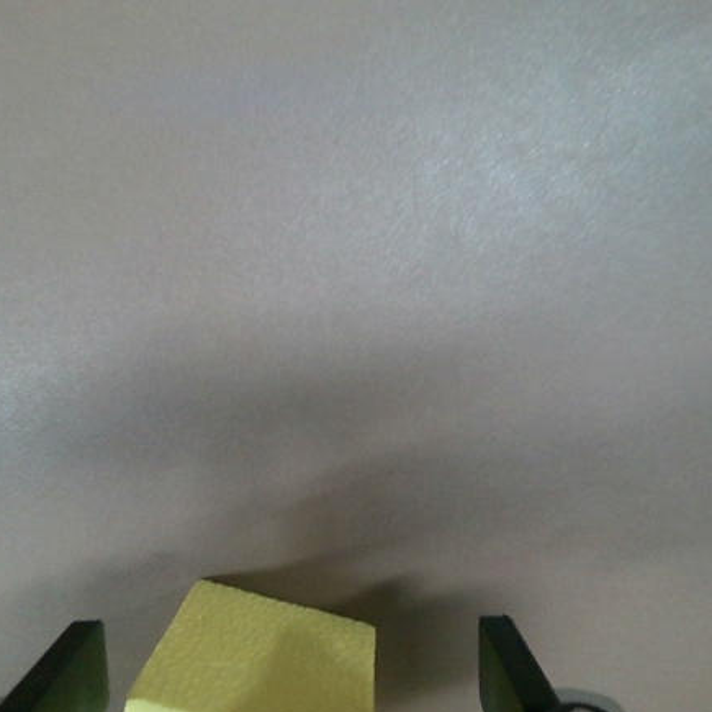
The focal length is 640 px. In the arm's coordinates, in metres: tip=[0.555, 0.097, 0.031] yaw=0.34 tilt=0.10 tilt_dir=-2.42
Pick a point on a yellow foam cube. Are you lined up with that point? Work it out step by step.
Yellow foam cube: at (254, 688)
Where the gripper would land: (310, 569)
Error right in the image ≈ -0.011 m
Error up in the image ≈ -0.017 m
Image right, in the arm's axes = (cos(yaw), sin(yaw)) = (cos(0.34), sin(0.34)) = (0.943, 0.333)
Image up, in the arm's axes = (-sin(yaw), cos(yaw)) = (-0.333, 0.943)
Move = error right × image right + error up × image up = -0.011 × (0.943, 0.333) + (-0.017) × (-0.333, 0.943) = (-0.005, -0.020) m
Target = tip + move = (0.555, 0.097) + (-0.005, -0.020) = (0.550, 0.077) m
Distance to move = √((-0.005)² + (-0.020)²) = 0.021 m
Lined up (within 0.02 m)? 0.021 ≥ 0.02, so no
